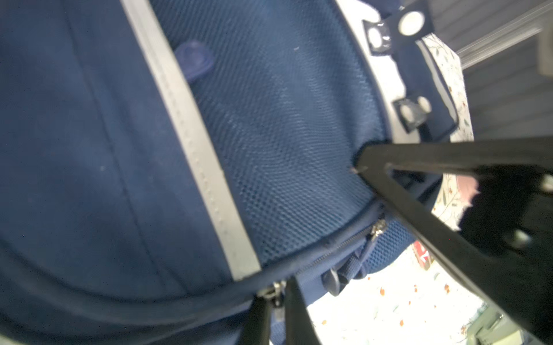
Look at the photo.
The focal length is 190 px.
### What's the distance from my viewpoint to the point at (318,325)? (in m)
It's about 0.215 metres away.

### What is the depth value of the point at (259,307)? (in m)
I'd estimate 0.071 metres.

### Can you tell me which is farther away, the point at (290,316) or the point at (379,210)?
The point at (379,210).

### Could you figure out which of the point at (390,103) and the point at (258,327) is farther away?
The point at (390,103).

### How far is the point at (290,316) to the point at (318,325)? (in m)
Roughly 0.190 metres in a straight line.

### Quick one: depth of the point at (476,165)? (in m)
I'd estimate 0.082 metres.

